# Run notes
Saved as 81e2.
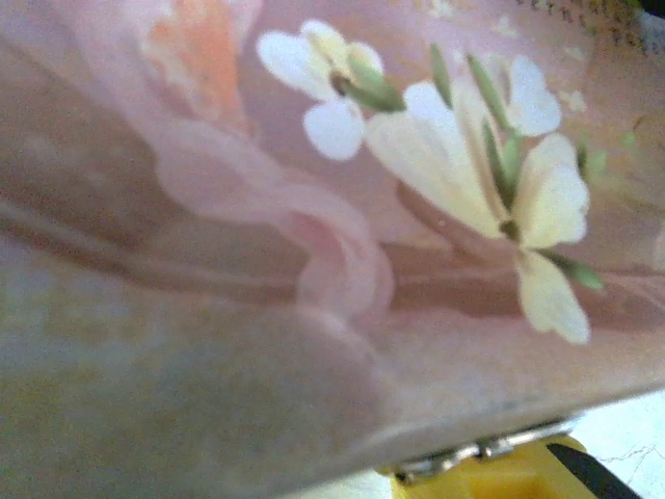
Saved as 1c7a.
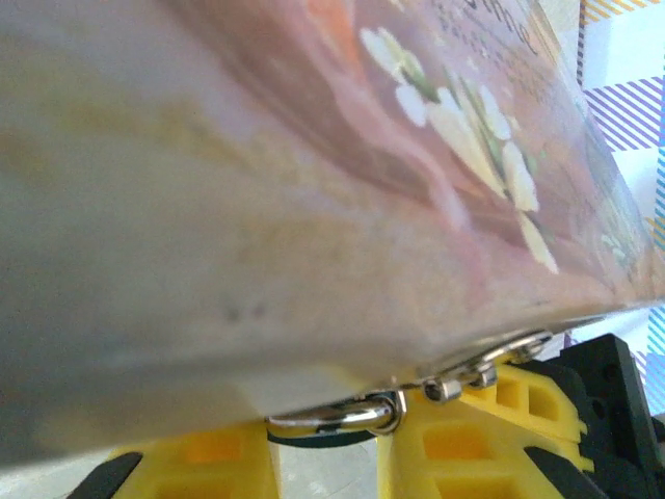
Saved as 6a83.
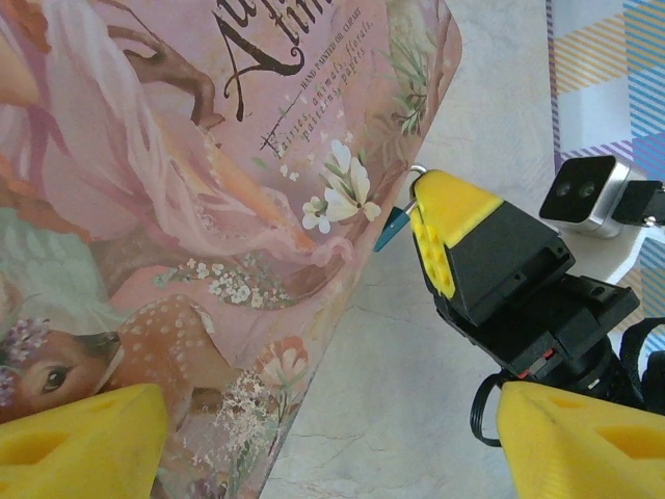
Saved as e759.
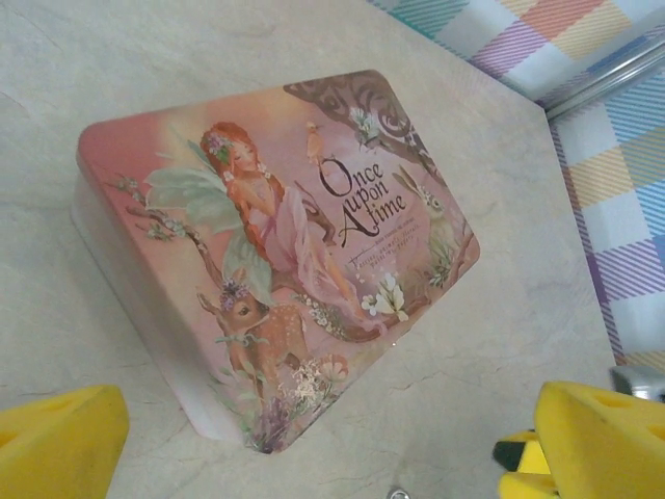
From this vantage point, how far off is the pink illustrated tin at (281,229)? Approx. 22.8 cm.
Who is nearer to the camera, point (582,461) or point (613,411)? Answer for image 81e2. Point (582,461).
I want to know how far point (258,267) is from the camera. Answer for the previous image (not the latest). Approx. 11.9 cm.
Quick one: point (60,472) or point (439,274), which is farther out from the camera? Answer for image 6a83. Point (439,274).
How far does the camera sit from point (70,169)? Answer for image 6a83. Approx. 8.7 cm.
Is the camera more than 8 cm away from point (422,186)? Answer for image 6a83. Yes.
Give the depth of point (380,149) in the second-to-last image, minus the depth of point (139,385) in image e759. -8.2 cm.
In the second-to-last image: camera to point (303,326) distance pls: Approx. 12.9 cm.
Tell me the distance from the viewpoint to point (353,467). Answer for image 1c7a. Approx. 25.3 cm.
